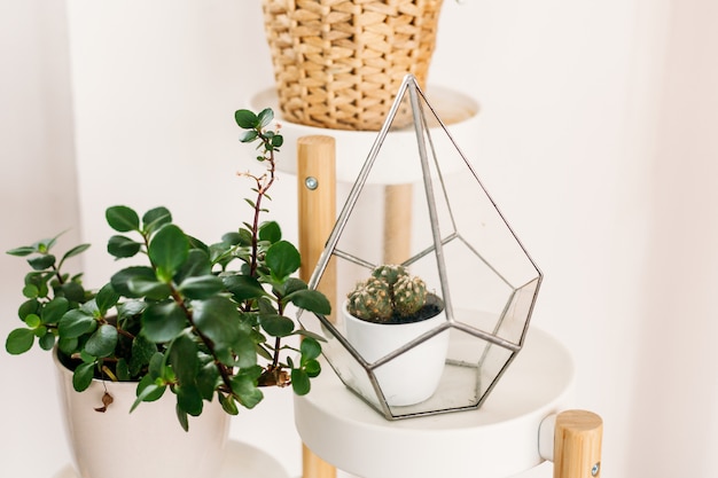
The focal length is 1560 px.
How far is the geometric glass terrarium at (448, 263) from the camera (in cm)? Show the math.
Edges: (411, 76), (394, 420)
Physical span ≈ 27.4 cm
Span in pixels = √((411 − 394)² + (420 − 76)²) = 344 px
Distance from the camera = focal length × physical span ÷ span in pixels = 1560 × 27.4 ÷ 344 = 124.3 cm
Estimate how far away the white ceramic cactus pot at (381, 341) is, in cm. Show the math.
Edges: (345, 336), (449, 336)
Physical span ≈ 7.9 cm
Span in pixels = 449 − 345 = 104 px
Distance from the camera = focal length × physical span ÷ span in pixels = 1560 × 7.9 ÷ 104 = 118.5 cm
